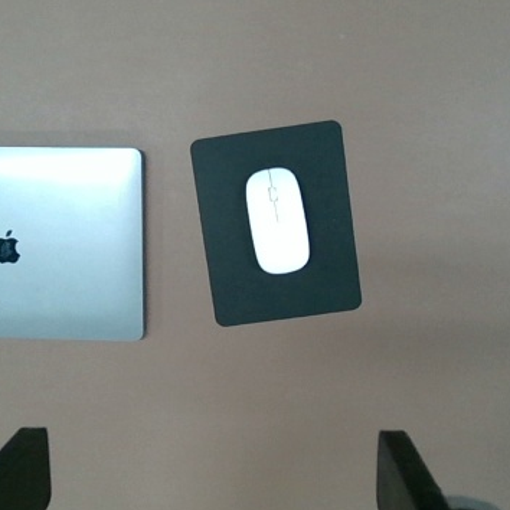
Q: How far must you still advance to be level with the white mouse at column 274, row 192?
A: Estimated 43.7 centimetres.
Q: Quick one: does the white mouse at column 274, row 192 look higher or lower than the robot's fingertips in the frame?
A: In the frame, the white mouse at column 274, row 192 appears higher than the robot's fingertips.
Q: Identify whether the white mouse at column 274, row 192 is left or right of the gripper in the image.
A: Right, I think.
